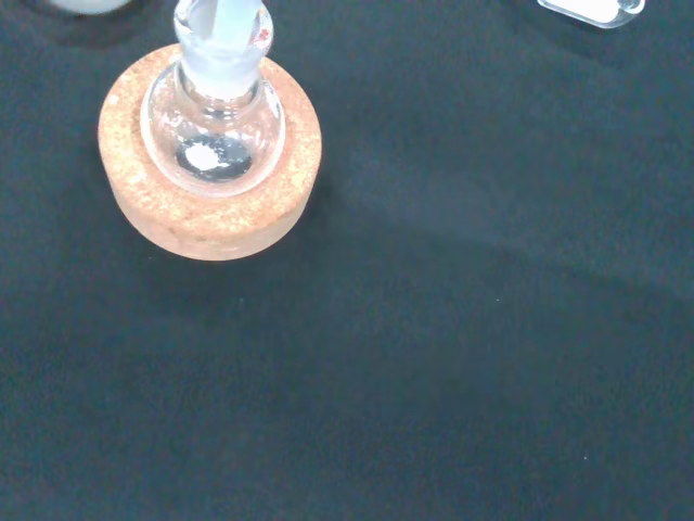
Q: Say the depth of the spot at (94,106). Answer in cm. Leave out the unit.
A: 26.2
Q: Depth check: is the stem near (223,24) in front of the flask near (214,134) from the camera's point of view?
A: yes
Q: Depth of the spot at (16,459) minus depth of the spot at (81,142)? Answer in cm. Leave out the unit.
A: -3.8
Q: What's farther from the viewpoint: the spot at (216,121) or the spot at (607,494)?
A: spot at (607,494)
